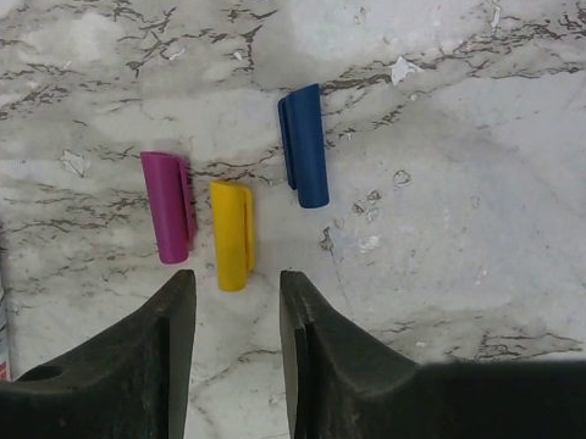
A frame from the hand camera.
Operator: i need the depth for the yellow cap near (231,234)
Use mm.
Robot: I'd estimate 174 millimeters.
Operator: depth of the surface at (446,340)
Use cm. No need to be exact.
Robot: 20 centimeters.
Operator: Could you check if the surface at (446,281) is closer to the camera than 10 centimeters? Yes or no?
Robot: No
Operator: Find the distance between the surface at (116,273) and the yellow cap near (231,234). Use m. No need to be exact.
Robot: It's about 0.05 meters.
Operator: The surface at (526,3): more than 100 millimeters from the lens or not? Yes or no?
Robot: Yes
